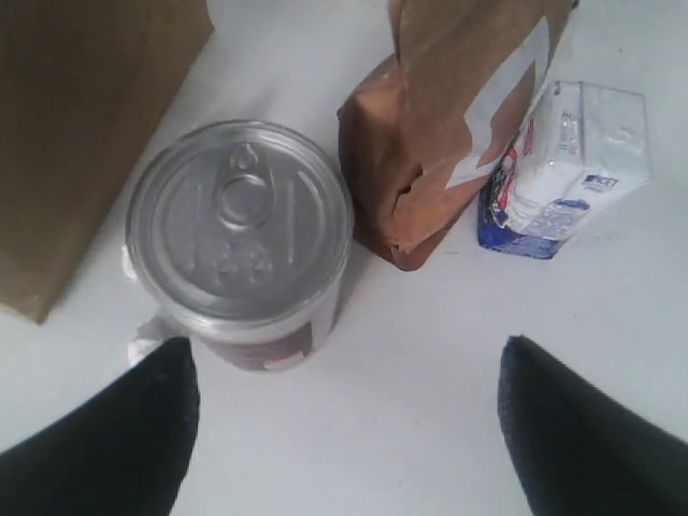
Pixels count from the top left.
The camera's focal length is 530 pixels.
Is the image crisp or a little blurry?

A little blurry

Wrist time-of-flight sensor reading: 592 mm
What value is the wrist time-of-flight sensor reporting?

592 mm

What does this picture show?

A closed pull-tab can, a crumpled brown packet, a small blue and white carton and part of a brown object lie on a white surface, with two dark gripper fingers at the bottom edge.

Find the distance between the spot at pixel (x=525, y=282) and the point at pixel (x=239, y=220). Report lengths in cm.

Roughly 18.5 cm.

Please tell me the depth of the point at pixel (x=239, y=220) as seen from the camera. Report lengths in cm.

Roughly 18.0 cm.

